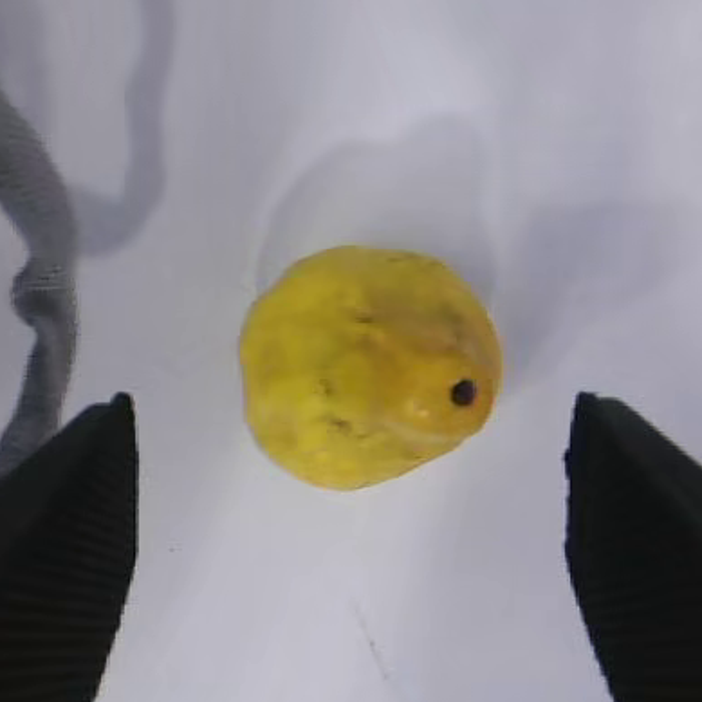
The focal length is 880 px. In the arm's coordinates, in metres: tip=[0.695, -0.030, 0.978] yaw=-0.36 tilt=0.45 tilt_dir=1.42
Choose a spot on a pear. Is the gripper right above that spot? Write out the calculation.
Pear: at (372, 367)
Going straight down, the gripper lands at: (384, 376)
Gap right in the image ~ -0.003 m
Gap up in the image ~ 0.002 m
Image right, in the arm's axes = (cos(yaw), sin(yaw)) = (cos(-0.36), sin(-0.36)) = (0.936, -0.352)
Image up, in the arm's axes = (-sin(yaw), cos(yaw)) = (0.352, 0.936)
Move = gap right * image right + gap up * image up = -0.003 * (0.936, -0.352) + 0.002 * (0.352, 0.936) = (-0.002, 0.003) m
Target = tip + move = (0.695, -0.030) + (-0.002, 0.003) = (0.693, -0.027) m
Distance to move = sqrt((-0.002)**2 + 0.003**2) = 0.004 m
Lined up (within 0.02 m)? 0.004 < 0.02, so yes
